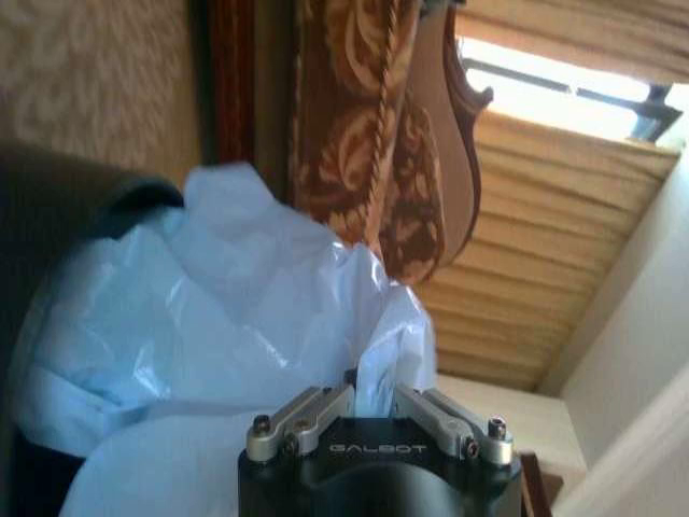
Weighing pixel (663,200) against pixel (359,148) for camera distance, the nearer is pixel (359,148).
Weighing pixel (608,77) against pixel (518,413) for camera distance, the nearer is pixel (608,77).
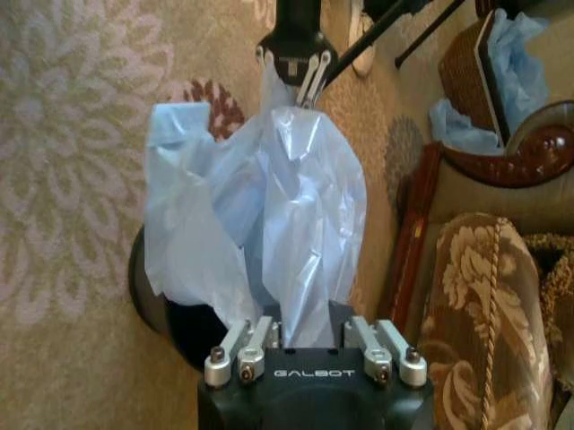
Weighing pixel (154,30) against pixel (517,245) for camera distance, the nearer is pixel (154,30).
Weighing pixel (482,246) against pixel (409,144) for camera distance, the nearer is pixel (482,246).
